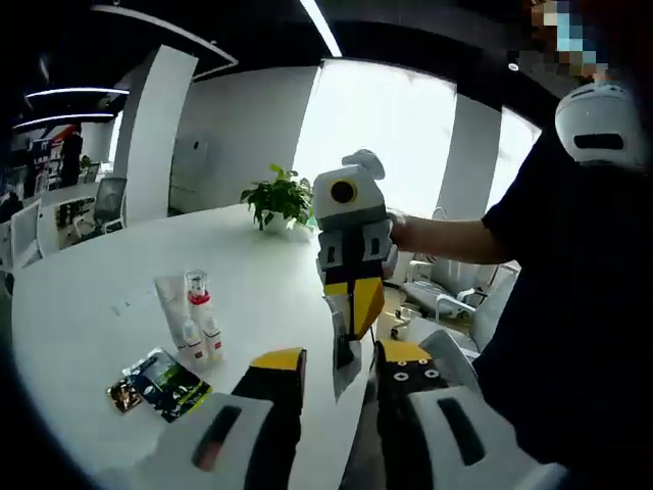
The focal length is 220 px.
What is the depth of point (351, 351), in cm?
13.6
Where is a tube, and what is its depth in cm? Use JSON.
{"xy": [195, 322], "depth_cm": 29.5}
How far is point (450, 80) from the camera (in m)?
1.727
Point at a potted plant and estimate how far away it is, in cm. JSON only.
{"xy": [279, 197], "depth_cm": 102.6}
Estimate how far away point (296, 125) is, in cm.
237.6
